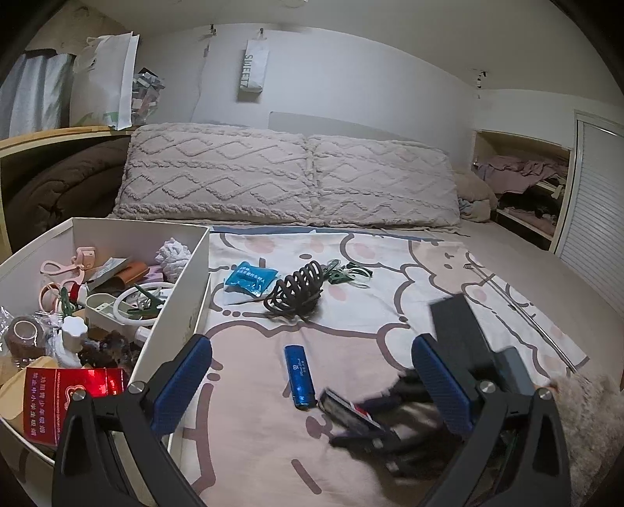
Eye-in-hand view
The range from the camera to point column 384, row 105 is 108.0 centimetres.
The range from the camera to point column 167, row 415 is 6.3 centimetres.
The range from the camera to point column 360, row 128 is 113.6 centimetres.
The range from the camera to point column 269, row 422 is 18.3 centimetres.
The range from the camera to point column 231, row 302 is 34.1 centimetres.
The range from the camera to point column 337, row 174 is 79.6 centimetres.
